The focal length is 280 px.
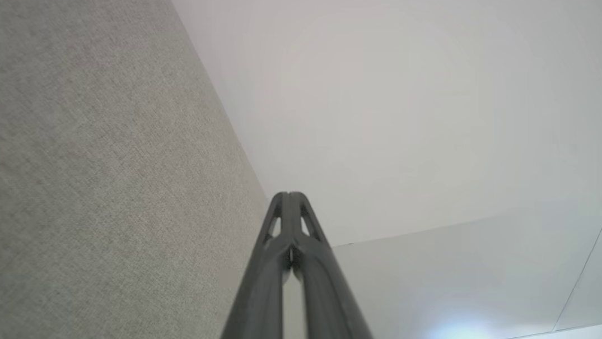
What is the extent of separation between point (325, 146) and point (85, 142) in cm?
55.2

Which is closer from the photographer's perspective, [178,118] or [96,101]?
[96,101]

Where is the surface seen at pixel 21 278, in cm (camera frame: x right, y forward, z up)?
(-13.3, 12.2, -5.2)

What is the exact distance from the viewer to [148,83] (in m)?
0.24

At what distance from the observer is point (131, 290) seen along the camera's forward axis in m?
0.18

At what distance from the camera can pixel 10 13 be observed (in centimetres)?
13.5

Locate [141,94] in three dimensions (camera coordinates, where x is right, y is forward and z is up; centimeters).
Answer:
(-13.7, 22.8, 6.4)

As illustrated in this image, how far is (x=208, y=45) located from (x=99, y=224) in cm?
46.7

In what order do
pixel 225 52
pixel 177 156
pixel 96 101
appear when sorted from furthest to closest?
pixel 225 52, pixel 177 156, pixel 96 101

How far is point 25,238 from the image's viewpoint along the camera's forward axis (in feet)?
0.41

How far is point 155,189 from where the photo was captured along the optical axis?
0.714ft

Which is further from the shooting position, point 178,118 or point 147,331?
point 178,118

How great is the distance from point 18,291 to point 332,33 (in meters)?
0.55

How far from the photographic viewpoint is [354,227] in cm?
85.3

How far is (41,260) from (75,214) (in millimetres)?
29

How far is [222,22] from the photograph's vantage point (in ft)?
1.67

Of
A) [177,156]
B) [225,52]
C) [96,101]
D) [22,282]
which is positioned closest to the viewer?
[22,282]

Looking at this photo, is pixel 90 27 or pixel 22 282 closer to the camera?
pixel 22 282

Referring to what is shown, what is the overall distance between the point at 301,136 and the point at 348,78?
0.17m

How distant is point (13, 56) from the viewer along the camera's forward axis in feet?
0.44

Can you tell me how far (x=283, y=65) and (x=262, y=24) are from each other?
0.09 meters

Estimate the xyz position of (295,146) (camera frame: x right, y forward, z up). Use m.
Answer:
(-0.012, 0.686, 0.058)

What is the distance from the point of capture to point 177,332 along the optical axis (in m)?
0.21
